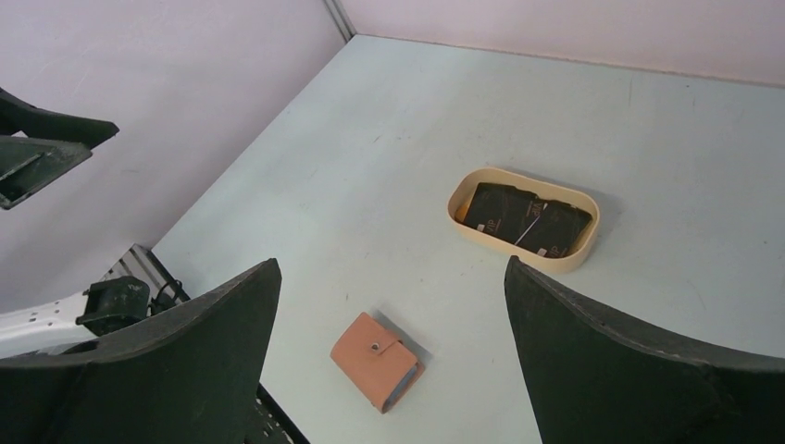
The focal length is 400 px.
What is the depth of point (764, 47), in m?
0.491
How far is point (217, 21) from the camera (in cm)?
82.9
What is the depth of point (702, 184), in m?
0.476
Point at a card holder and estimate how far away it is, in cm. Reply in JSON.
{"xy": [382, 367], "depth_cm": 47.3}
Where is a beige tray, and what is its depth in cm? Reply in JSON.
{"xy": [565, 264], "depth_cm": 46.0}
